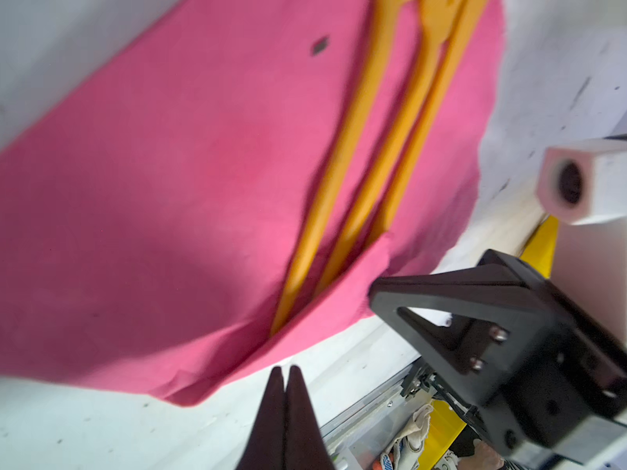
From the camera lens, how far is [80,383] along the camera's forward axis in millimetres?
71

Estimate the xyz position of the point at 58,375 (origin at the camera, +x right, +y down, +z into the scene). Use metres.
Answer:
(-0.070, 0.036, 0.066)

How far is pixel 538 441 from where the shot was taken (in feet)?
0.442

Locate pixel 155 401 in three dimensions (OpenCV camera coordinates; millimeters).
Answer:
(-63, 62, 100)

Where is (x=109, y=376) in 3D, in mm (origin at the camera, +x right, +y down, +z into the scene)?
(-63, 41, 76)

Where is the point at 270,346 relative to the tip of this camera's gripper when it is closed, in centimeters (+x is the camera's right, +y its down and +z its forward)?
(-0.9, -0.2, 2.6)

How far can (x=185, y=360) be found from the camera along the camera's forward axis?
0.095m

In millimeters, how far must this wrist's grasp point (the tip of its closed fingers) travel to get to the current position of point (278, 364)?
56

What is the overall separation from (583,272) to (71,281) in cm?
21.2

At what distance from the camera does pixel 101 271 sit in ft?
0.200

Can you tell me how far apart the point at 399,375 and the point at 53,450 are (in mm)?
368

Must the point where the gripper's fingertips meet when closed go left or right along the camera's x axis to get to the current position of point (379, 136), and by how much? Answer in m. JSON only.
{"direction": "right", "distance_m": 0.034}

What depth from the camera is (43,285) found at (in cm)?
5.4

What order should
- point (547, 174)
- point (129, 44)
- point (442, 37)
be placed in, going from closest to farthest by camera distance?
point (129, 44) → point (442, 37) → point (547, 174)

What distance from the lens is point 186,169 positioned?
61 millimetres

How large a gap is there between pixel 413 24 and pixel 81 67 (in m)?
0.089

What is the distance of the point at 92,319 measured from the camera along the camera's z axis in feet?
0.212

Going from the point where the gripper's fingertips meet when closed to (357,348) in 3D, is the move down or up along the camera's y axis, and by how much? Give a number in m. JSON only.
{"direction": "down", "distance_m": 0.034}

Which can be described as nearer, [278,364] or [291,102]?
[291,102]

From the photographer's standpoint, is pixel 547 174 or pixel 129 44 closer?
pixel 129 44

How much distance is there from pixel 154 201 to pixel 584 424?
0.605 feet

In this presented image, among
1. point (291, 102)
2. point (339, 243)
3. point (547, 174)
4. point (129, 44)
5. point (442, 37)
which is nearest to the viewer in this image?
point (129, 44)

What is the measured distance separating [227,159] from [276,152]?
0.047ft

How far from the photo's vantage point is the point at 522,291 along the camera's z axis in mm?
149

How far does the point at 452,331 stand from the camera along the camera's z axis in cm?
17.9

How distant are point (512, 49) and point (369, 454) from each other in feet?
2.183

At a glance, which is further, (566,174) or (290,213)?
(566,174)
